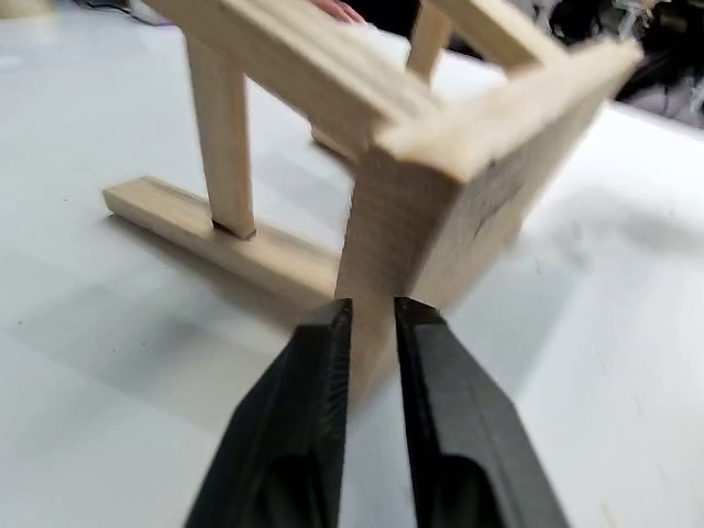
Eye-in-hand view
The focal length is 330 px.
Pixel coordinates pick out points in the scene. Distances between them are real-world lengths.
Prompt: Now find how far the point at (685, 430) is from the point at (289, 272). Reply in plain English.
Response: Straight-line distance, the point at (289, 272) to the point at (685, 430): 9.1 inches.

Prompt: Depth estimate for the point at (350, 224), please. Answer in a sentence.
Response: The camera sees the point at (350, 224) at a depth of 3.8 inches.

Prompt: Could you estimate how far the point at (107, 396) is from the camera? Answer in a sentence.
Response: In camera coordinates, the point at (107, 396) has a depth of 6.2 inches.

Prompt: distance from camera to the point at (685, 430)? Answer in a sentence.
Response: Judging by eye, the point at (685, 430) is 6.9 inches from the camera.

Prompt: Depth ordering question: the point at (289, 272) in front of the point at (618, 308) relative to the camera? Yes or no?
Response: yes

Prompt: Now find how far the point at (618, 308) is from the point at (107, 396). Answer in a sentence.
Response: Taking depth into account, the point at (107, 396) and the point at (618, 308) are 12.3 inches apart.

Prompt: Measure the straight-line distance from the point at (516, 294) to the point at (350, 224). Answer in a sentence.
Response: In the real scene, the point at (516, 294) and the point at (350, 224) are separated by 7.0 inches, point to point.

